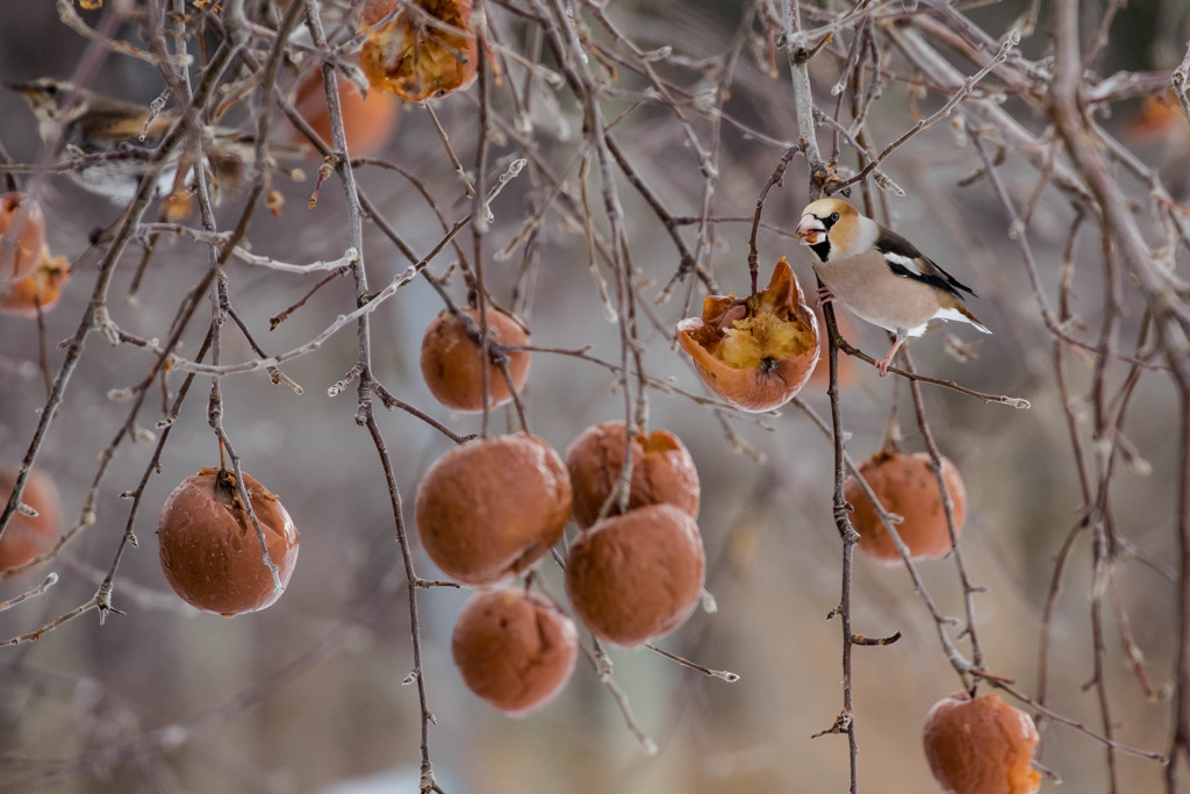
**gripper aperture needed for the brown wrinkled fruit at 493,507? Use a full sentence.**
The span of the brown wrinkled fruit at 493,507 from edge to edge is 8.7 cm.

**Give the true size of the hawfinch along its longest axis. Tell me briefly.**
The length of the hawfinch is about 14.4 cm.

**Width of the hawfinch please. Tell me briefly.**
The hawfinch is roughly 5.7 cm across.

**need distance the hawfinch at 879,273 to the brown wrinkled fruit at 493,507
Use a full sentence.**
The hawfinch at 879,273 and the brown wrinkled fruit at 493,507 are 33.2 cm apart.

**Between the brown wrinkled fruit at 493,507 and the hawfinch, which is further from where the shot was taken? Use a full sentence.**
Checking the hawfinch against the brown wrinkled fruit at 493,507, the farther from the camera turns out to be the hawfinch.

